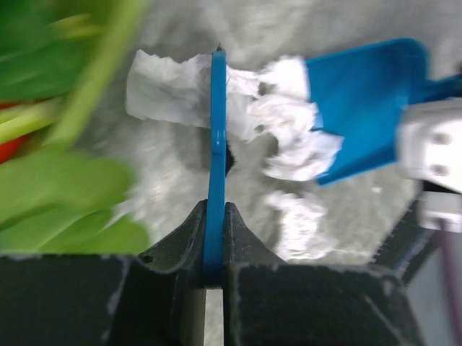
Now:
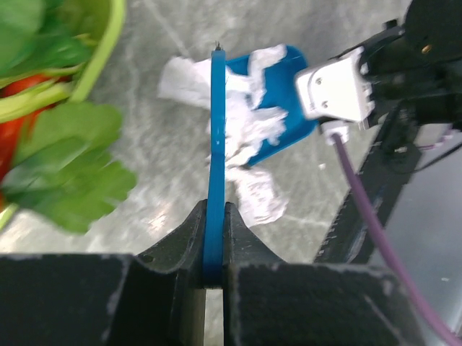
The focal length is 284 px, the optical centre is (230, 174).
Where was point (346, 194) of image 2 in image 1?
[396, 220]
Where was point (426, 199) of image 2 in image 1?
out of view
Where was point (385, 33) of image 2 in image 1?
out of view
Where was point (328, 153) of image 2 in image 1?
[388, 175]
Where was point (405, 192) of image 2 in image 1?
hidden
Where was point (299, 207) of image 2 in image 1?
[341, 236]
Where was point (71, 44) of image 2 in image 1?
[44, 66]
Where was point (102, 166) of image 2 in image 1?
[104, 227]
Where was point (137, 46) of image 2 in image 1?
[162, 26]
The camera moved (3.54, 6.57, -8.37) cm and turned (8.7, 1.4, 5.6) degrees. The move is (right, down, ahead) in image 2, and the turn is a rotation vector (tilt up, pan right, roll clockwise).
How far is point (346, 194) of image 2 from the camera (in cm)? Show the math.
Match in image 1: (396, 220)
Lens distortion: small
Corrected for the turn = (396, 220) rotated by (-8.7, -1.4, -5.6) degrees = (398, 248)
Disparity in y = 248 − 194 = 54 px
Pixels from centre = 248 − 174 = 74 px
Depth = (focal length × move down − pixels from centre × move ahead) ÷ disparity = (284 × 6.57 − 74 × (-8.37)) ÷ 54 = (1865.88 − (-619.38)) ÷ 54 = 2485.26 ÷ 54 = 46.0 cm
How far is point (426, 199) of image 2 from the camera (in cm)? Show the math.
Match in image 1: out of view, so can't triangulate
Estimated depth ≈ 54.0 cm
